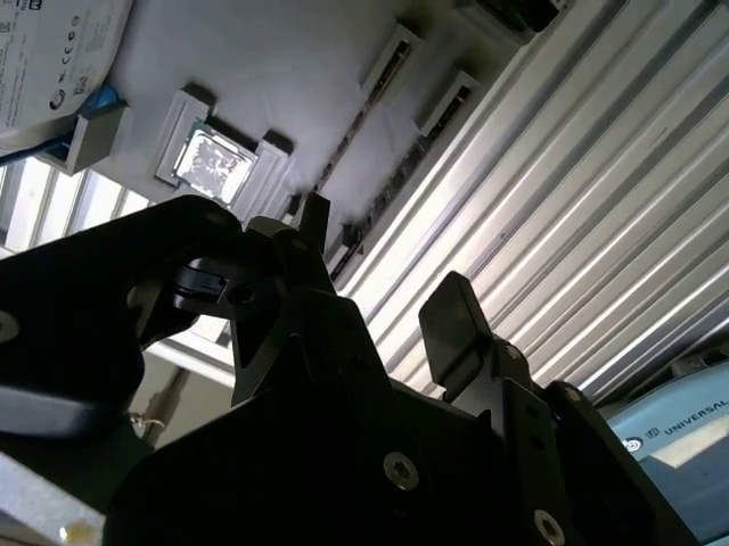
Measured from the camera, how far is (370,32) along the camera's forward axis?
22.2 centimetres

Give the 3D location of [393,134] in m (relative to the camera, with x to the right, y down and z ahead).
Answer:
(0.017, -0.076, 0.248)

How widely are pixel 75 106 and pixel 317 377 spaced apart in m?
0.210

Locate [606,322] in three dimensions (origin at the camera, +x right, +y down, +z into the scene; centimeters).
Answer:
(17.4, 3.6, 32.0)

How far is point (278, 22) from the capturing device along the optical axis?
0.220 m

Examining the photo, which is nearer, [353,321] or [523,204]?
[353,321]

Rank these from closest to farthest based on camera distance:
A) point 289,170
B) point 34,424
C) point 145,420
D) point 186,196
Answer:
point 34,424
point 186,196
point 289,170
point 145,420

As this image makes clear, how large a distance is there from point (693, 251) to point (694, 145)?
0.074 meters

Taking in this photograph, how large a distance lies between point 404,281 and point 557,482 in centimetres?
23.2

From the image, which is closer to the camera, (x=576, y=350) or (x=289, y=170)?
(x=289, y=170)

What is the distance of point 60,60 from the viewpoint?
0.184 metres

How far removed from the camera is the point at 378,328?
1.061ft

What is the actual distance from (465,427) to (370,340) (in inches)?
0.99

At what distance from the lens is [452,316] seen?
0.452 feet

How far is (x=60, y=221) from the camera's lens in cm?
28.2

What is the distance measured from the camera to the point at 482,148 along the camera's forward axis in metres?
0.257

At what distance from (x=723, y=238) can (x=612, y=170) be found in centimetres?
9.5

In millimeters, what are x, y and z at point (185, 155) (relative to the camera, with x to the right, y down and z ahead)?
(-96, -63, 243)

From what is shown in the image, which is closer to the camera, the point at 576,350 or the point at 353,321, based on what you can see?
the point at 353,321

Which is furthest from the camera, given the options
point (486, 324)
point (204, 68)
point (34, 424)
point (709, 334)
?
point (709, 334)

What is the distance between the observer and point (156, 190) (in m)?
0.265

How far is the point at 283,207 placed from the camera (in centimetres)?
26.8

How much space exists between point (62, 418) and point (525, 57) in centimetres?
25.1
